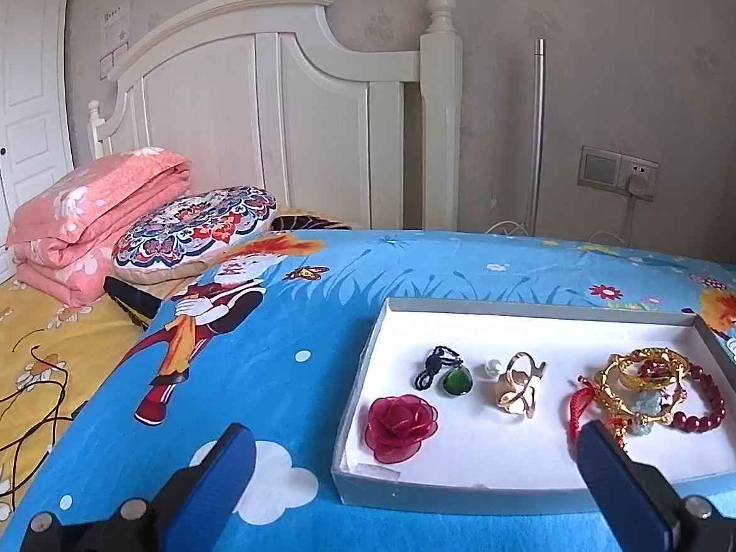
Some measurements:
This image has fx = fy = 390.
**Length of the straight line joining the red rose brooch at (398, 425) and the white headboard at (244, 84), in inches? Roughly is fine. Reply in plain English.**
Straight-line distance, the red rose brooch at (398, 425) to the white headboard at (244, 84): 40 inches.

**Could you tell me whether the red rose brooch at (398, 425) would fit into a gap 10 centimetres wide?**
yes

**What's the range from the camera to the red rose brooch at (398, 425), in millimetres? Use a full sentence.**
The distance between the lens and the red rose brooch at (398, 425) is 218 millimetres.

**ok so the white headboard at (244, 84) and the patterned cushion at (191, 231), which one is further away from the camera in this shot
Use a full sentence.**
Seen from the camera, of the white headboard at (244, 84) and the patterned cushion at (191, 231) the further one is the white headboard.

